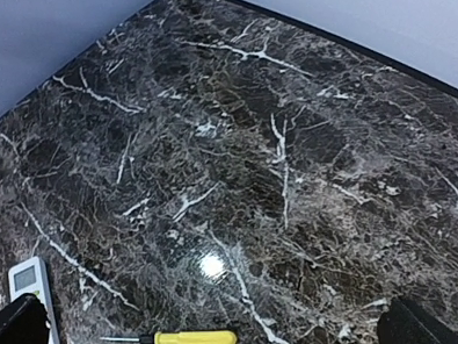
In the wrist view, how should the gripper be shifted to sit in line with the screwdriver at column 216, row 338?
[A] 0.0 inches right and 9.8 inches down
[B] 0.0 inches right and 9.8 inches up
A

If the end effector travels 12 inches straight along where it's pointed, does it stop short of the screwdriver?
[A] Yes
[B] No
B

